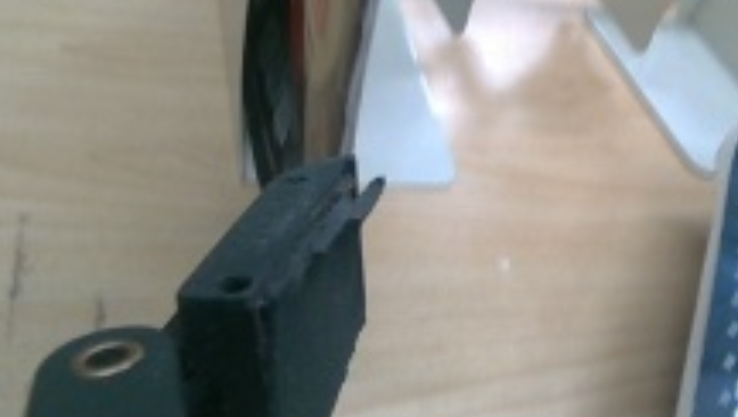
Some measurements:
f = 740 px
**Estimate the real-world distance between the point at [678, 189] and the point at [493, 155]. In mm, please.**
around 96 mm

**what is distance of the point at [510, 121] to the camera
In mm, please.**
around 334 mm

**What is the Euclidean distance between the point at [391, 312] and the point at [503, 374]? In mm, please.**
around 42 mm

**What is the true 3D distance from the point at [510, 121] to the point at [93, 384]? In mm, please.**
around 286 mm

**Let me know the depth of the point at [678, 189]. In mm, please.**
around 333 mm

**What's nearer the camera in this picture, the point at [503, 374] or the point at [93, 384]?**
the point at [93, 384]

